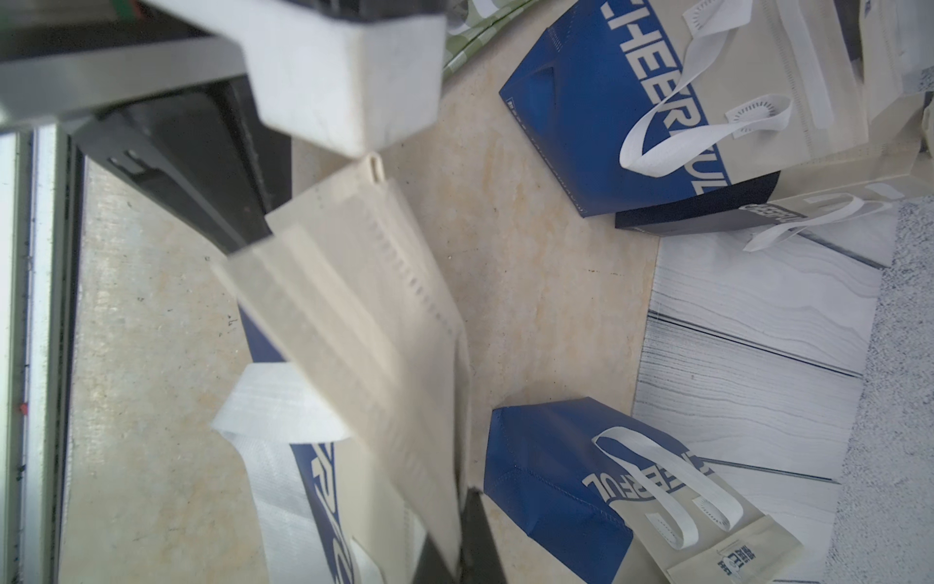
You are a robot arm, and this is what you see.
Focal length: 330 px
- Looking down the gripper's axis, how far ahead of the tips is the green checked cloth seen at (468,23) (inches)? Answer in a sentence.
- Depth-wise, along the approach, the green checked cloth seen at (468,23) lies in front of the fingers by 14 inches.
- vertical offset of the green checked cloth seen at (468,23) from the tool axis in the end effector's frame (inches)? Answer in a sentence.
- The gripper's vertical error to the green checked cloth seen at (468,23), expressed in its own frame, is 7 inches up.
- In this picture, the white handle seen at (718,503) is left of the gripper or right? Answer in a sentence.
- Relative to my fingers, the white handle seen at (718,503) is on my right.
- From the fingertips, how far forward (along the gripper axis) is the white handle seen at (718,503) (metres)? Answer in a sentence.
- The remaining forward travel before the fingers are even with the white handle seen at (718,503) is 0.14 metres.
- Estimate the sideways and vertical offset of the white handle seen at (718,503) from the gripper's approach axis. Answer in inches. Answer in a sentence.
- In the gripper's own frame, pointing the fingers straight at the white handle seen at (718,503) calls for a shift of 10 inches right and 8 inches down.
